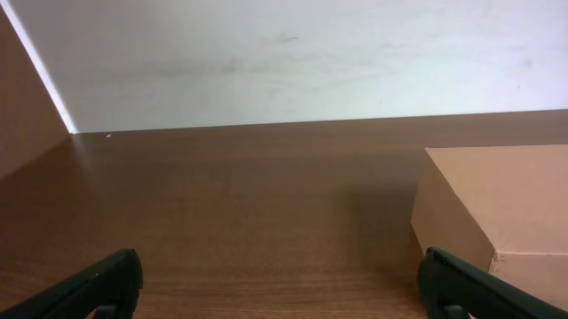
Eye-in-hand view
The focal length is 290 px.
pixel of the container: column 506, row 204
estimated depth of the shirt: Not in the image.
